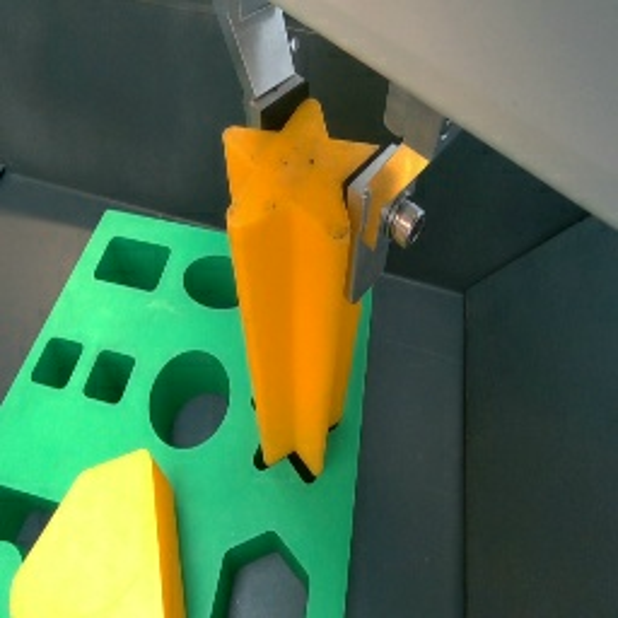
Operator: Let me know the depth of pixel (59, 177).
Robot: That's 39.9 cm.
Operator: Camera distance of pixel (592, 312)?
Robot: 24.6 cm.
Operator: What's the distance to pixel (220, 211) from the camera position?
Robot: Roughly 37.5 cm.
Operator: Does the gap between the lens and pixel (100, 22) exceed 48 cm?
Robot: nope
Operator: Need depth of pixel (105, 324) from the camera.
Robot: I'd estimate 26.8 cm.
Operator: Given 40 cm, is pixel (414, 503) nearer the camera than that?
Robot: yep
